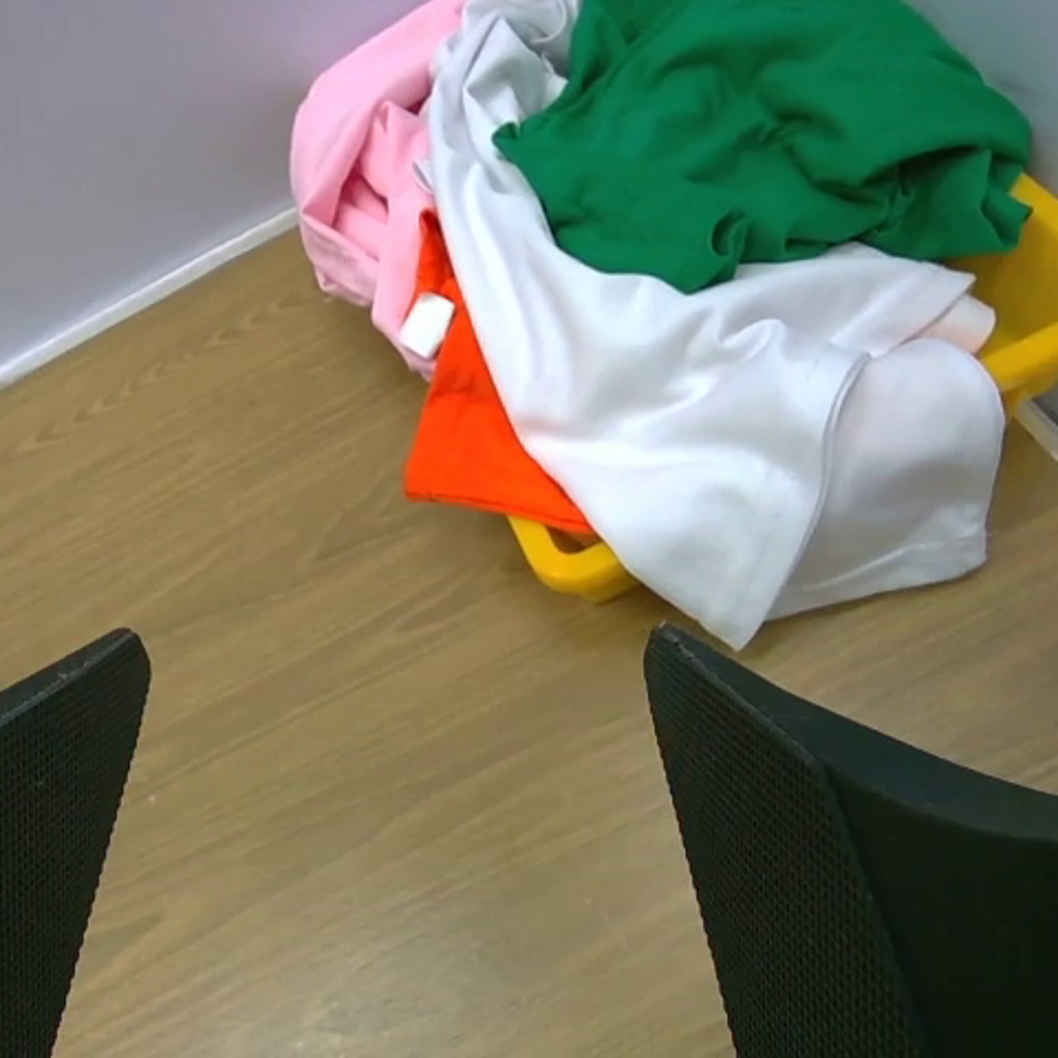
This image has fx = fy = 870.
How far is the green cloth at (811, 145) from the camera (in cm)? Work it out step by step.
True size ≈ 20.7 cm
Edge pixels: (499, 145), (1028, 145)
Size in the image = 1028 − 499 = 529 px
Distance = focal length × true size ÷ size in the image = 870 × 20.7 ÷ 529 = 34.0 cm
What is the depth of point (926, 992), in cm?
6.7
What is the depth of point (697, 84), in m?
0.384
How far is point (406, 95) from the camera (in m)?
0.455
